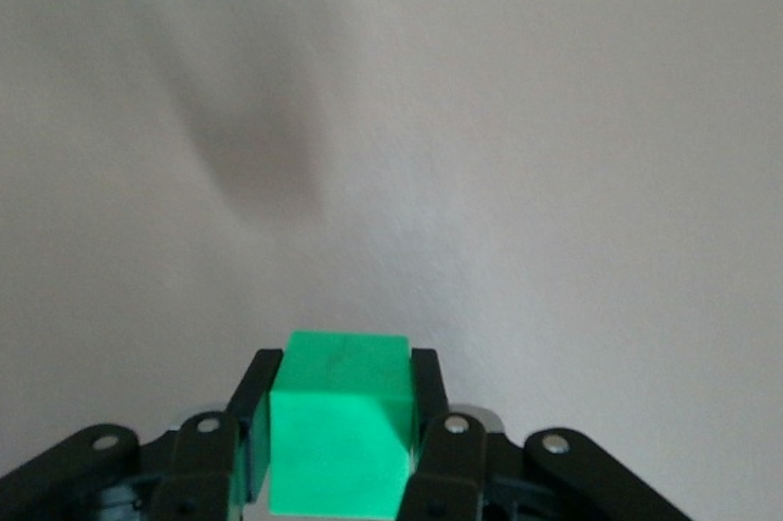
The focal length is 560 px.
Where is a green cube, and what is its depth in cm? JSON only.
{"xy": [341, 423], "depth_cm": 12.6}
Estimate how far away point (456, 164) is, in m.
0.234
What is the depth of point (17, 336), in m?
0.239
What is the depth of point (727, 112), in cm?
24.1
